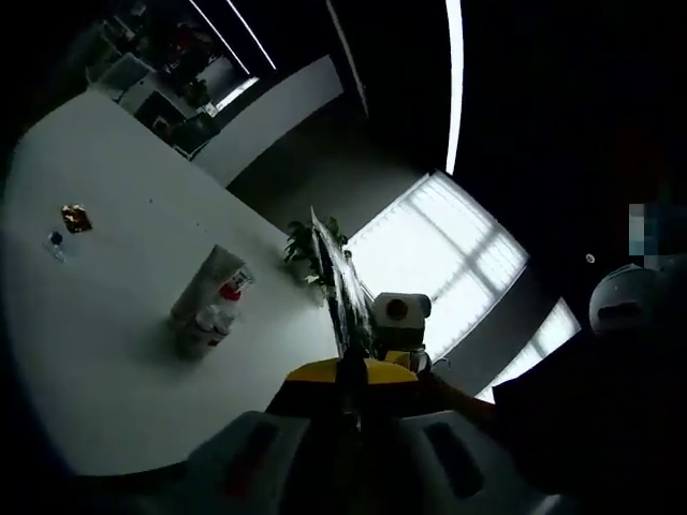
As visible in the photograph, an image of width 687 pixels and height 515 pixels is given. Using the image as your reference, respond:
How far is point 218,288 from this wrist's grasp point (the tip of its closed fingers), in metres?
0.26

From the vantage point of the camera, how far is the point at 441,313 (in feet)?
7.54

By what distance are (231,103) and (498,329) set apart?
4.39 meters

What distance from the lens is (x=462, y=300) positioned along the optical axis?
2268mm

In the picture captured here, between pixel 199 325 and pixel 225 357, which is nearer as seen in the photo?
pixel 199 325

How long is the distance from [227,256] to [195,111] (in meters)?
3.45

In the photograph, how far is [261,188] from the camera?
3.29m

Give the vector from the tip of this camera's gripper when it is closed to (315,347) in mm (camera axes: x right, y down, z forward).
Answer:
(-112, 266, 627)

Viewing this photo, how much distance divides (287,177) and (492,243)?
9.872ft

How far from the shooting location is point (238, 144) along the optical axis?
96.57 inches

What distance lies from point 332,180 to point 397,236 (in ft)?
3.99

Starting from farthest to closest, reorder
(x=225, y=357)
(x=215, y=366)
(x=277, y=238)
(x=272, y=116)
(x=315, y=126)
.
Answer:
(x=315, y=126)
(x=272, y=116)
(x=277, y=238)
(x=225, y=357)
(x=215, y=366)

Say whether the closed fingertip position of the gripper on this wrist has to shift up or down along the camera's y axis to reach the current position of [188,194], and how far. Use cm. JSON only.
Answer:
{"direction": "up", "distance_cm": 28.5}

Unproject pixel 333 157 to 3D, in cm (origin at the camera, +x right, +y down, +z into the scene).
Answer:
(-21.4, -150.6, 316.6)

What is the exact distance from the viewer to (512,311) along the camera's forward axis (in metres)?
2.00

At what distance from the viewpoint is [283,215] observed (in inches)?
121.71

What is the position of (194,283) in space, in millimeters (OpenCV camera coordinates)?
(-225, 39, 277)

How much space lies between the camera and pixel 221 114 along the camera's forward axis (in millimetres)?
2255

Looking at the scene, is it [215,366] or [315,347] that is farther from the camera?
[315,347]

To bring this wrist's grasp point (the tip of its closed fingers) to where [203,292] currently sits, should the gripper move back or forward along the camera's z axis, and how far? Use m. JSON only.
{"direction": "forward", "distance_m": 0.160}

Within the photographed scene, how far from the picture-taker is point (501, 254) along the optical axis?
2.25 metres

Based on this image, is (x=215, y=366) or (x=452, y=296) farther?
(x=452, y=296)

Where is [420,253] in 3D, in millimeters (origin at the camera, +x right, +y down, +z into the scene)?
(852, -44, 2564)

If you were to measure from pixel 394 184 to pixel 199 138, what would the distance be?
7.818 feet

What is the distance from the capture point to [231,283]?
0.33 metres

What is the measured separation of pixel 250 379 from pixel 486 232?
280.6cm

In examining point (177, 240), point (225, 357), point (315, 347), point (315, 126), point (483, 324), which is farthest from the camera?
point (315, 126)
